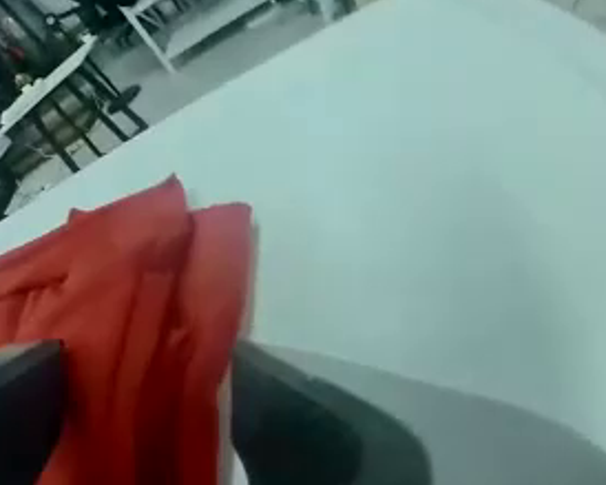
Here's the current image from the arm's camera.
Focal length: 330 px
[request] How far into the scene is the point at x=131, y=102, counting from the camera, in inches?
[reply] 99.7 in.
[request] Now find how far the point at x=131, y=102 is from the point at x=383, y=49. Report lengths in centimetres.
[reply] 298.8 cm.
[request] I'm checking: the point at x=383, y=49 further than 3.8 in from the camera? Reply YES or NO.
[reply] YES.
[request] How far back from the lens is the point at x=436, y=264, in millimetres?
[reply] 133 mm.
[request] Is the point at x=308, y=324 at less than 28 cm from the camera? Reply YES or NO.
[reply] YES.
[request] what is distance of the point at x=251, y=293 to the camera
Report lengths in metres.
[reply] 0.155 m.
